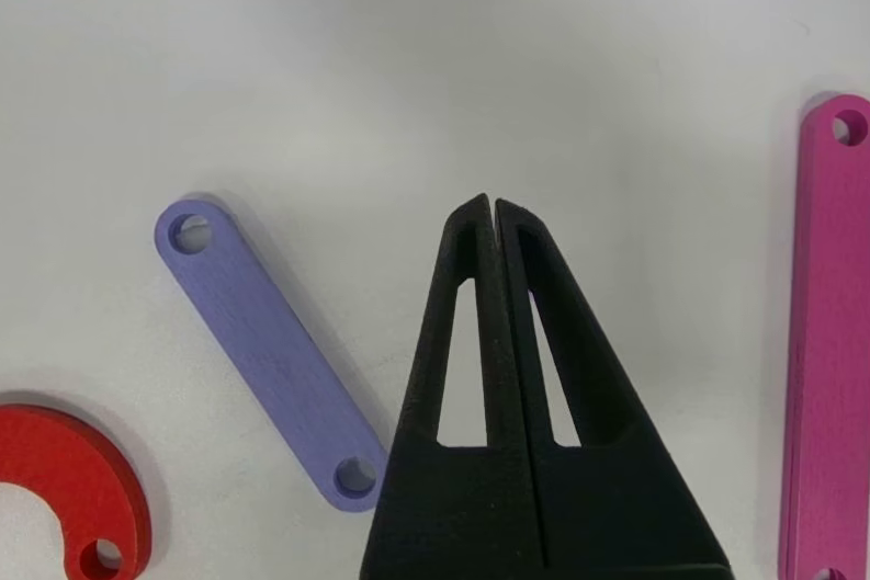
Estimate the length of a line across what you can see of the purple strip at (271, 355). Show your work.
Physical span ≈ 1.9 cm
Edges: (241, 376), (308, 332)
Span in the image = sqrt((308 - 241)^2 + (376 - 332)^2) = 80 px
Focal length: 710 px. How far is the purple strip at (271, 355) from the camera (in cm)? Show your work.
Distance = focal length * physical span / span in the image = 710 * 1.9 / 80 = 16.9 cm
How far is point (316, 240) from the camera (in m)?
0.180
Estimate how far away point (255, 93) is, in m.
0.183
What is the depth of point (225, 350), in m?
0.171
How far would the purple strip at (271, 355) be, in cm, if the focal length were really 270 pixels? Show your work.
Distance = focal length * physical span / span in the image = 270 * 1.9 / 80 = 6.4 cm
